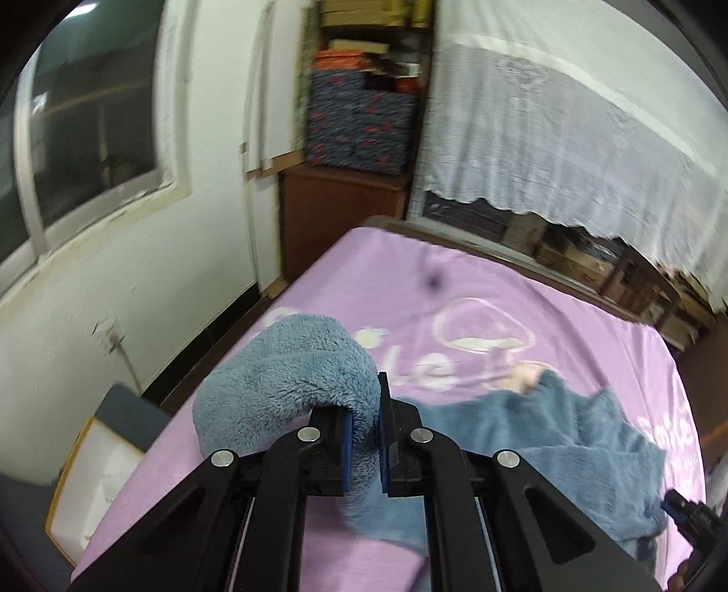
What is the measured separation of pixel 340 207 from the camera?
4.025 feet

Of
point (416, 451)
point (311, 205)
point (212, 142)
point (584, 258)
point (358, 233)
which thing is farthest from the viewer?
point (311, 205)

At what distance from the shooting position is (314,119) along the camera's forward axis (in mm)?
1142

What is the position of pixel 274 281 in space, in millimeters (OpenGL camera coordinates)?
(-528, 158, -1569)

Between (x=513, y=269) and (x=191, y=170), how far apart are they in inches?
41.86

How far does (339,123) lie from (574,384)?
1346mm

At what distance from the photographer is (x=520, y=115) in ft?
2.30

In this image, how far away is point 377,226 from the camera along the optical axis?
59.7cm

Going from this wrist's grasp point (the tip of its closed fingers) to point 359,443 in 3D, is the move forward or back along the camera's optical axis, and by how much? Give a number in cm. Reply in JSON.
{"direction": "back", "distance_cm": 3.2}

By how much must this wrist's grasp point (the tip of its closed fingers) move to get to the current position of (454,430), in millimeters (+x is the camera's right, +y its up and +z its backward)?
(86, -82, -112)

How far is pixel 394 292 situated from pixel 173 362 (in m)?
1.09

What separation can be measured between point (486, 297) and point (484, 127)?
745 millimetres

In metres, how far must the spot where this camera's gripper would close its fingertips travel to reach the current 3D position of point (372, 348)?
0.21

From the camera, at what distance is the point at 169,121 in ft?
2.11

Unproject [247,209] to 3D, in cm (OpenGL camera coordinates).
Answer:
(-53.9, 45.7, -115.0)

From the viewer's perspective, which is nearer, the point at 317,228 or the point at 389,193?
the point at 389,193

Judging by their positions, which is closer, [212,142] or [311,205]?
[212,142]

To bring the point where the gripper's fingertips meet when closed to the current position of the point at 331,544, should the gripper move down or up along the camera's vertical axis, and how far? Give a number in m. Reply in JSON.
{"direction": "down", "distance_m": 0.154}

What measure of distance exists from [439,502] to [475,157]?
1.08 m

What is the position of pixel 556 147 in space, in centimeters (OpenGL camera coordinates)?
(69.9, 58.7, -71.6)

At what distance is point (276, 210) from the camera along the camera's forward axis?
1344 mm

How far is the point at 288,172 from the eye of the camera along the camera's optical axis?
3.985 ft

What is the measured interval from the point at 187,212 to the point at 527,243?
141.9 cm

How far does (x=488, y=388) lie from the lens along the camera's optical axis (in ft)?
0.97

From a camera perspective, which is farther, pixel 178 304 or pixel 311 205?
pixel 311 205

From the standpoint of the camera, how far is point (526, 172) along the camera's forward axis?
2.696ft

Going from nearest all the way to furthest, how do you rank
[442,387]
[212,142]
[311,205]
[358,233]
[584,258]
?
[442,387] → [358,233] → [212,142] → [584,258] → [311,205]
